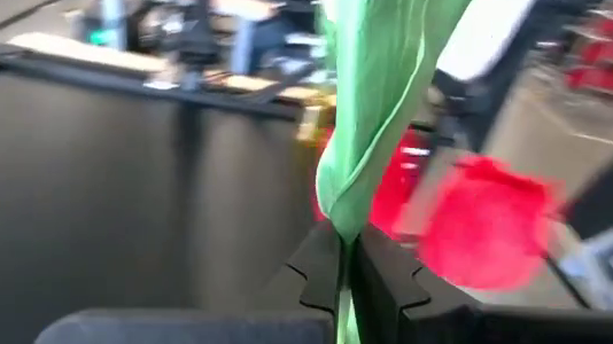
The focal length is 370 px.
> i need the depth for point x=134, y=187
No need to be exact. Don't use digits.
Fifty-five centimetres.
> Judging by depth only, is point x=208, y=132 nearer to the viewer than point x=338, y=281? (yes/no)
No.
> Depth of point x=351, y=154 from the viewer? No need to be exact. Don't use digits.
Nine centimetres.
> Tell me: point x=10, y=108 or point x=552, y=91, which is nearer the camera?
Point x=10, y=108.
